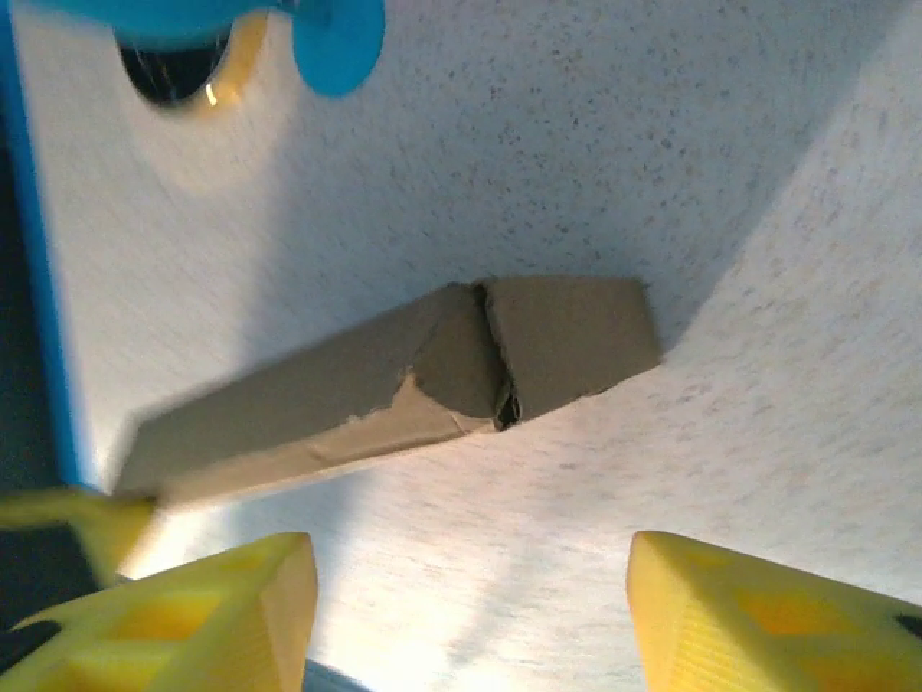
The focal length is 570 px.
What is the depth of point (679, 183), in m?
0.245
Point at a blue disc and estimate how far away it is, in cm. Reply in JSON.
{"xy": [337, 35], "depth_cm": 32.9}
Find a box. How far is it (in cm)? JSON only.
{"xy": [481, 356], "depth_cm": 14.3}
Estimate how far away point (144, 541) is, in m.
0.243
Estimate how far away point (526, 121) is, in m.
0.278
